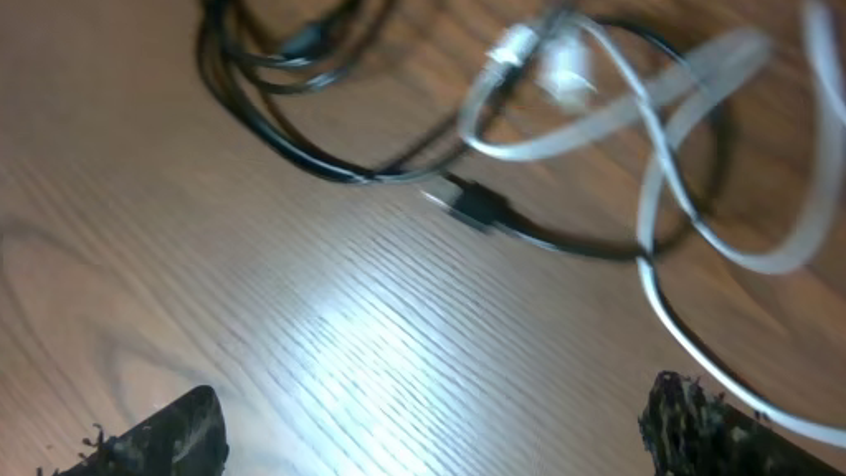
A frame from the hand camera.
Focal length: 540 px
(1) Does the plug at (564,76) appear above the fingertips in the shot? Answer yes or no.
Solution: Yes.
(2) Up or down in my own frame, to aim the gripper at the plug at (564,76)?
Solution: Up.
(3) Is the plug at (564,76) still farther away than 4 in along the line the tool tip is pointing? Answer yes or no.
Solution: Yes.
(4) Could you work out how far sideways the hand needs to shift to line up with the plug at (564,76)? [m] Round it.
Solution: Right 0.06 m.
